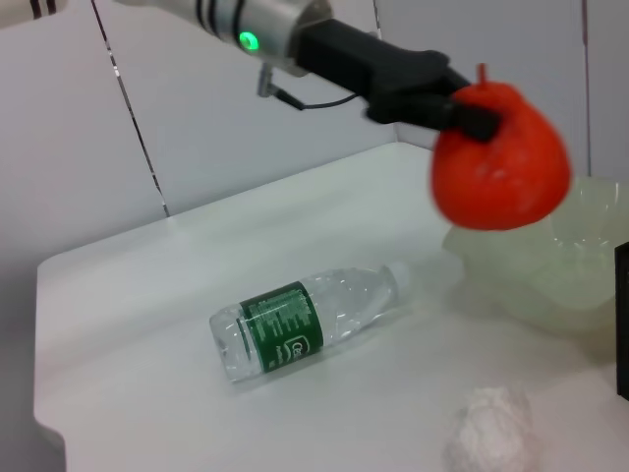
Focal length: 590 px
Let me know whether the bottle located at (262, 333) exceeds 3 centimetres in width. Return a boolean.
True

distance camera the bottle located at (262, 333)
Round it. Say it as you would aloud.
Forty-seven centimetres

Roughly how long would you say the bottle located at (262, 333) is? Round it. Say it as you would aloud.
Seventeen centimetres

